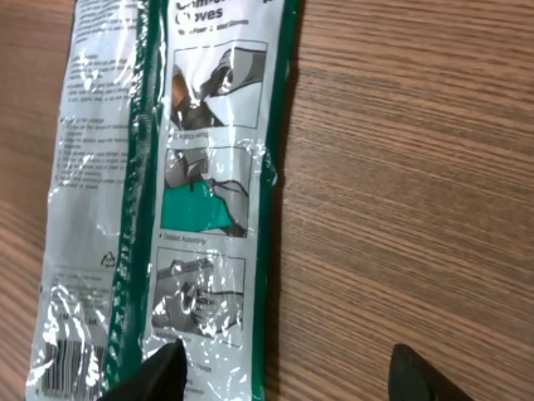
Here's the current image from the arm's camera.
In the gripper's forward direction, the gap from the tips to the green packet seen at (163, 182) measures 11.2 cm.
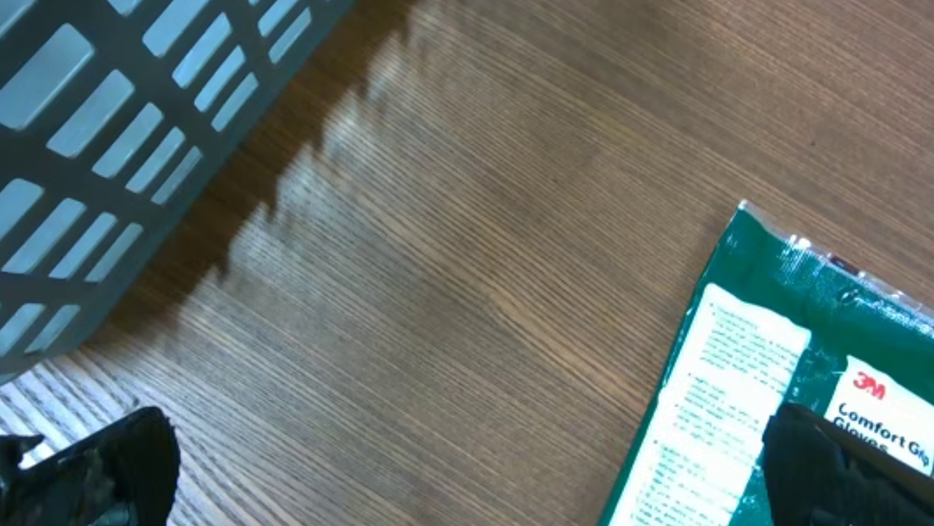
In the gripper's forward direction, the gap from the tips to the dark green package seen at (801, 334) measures 14.9 cm.
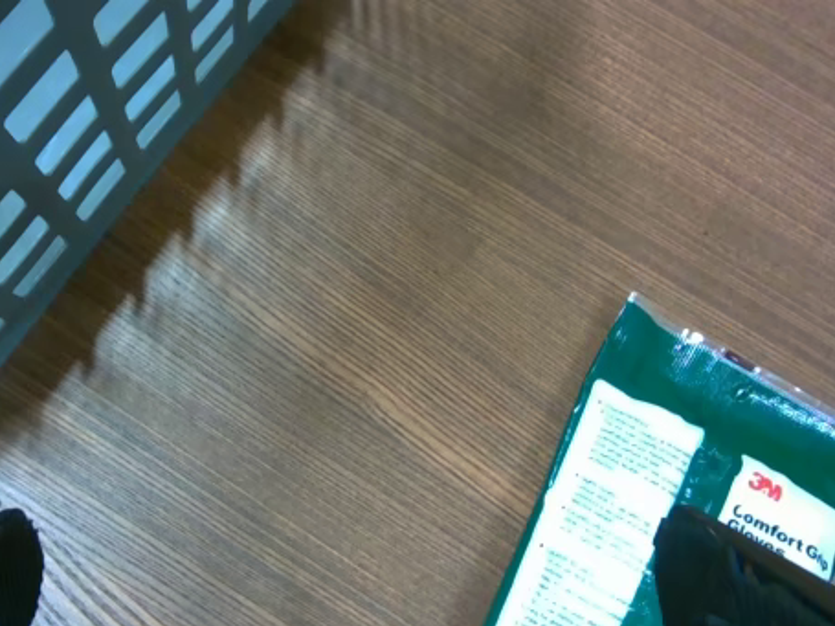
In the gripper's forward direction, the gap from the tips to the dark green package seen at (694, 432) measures 14.9 cm.
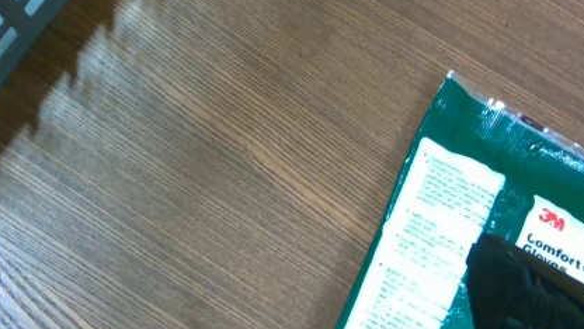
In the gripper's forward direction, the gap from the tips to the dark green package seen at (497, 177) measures 14.9 cm.
